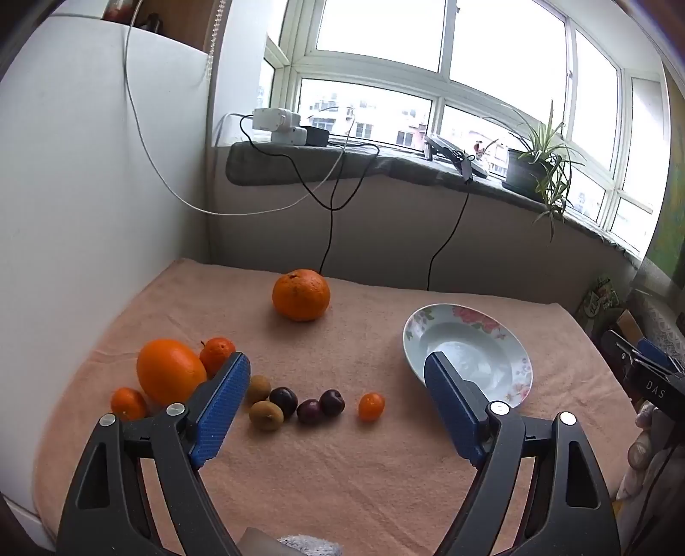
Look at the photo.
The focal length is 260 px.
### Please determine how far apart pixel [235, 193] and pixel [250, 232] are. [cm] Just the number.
8.9

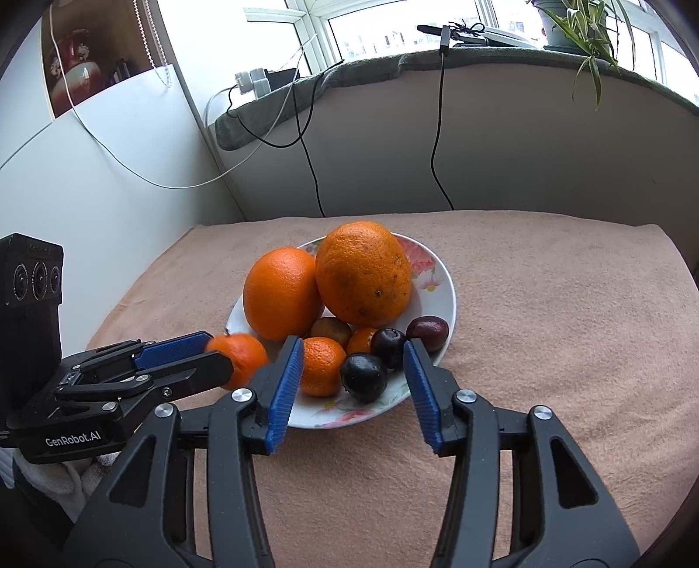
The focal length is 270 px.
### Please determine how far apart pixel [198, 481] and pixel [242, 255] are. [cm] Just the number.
28.7

